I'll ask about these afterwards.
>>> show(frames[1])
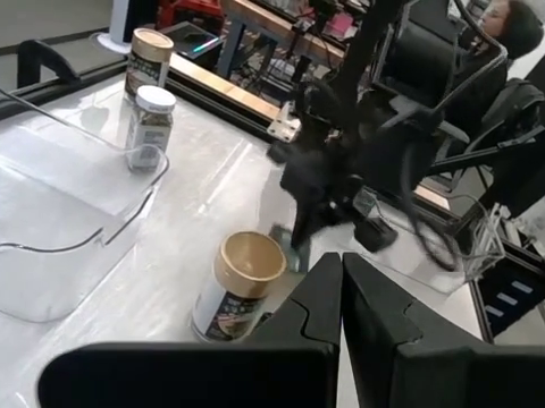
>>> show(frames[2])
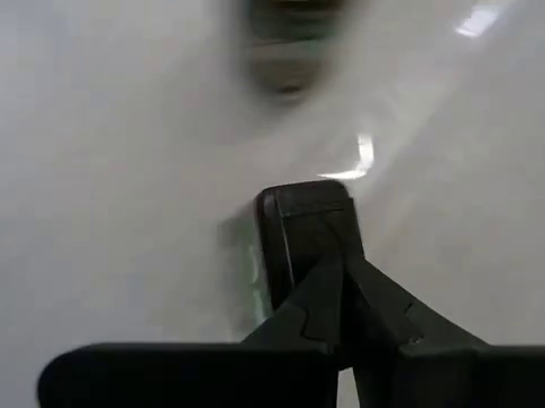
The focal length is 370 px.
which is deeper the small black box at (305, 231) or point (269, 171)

Point (269, 171)

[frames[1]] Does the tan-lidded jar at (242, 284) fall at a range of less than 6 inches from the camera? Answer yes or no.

No

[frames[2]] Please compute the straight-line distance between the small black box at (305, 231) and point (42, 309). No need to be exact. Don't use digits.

Six inches

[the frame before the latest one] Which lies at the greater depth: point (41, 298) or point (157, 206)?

Point (157, 206)

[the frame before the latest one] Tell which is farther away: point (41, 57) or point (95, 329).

Point (41, 57)

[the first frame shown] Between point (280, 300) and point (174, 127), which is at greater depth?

Point (174, 127)

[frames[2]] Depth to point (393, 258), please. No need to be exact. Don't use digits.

Eight inches

